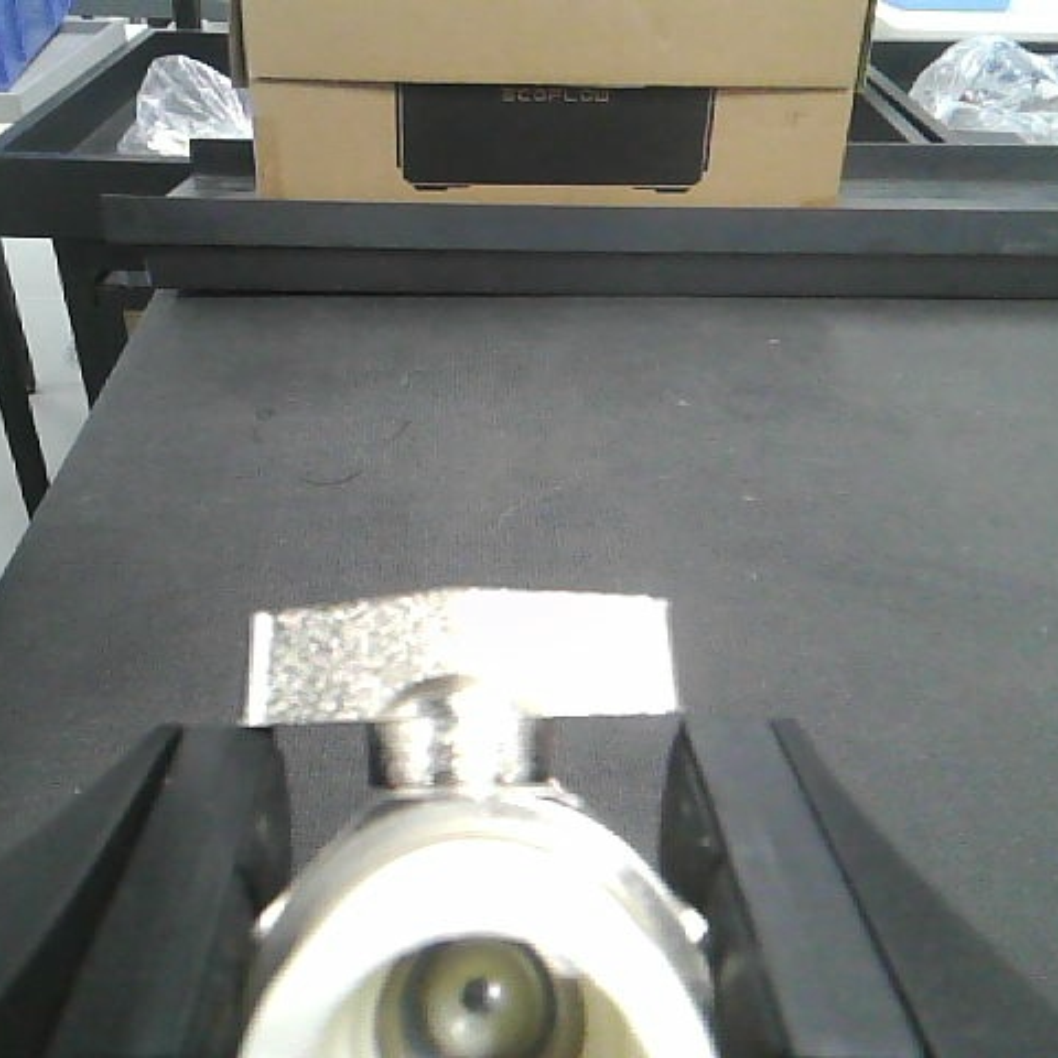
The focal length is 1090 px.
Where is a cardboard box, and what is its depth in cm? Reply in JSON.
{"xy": [549, 91], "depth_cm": 81.6}
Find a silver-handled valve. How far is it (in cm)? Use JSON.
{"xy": [479, 979], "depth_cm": 9.8}
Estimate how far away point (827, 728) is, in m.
0.513
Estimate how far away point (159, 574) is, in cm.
61.5
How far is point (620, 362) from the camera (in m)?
0.812
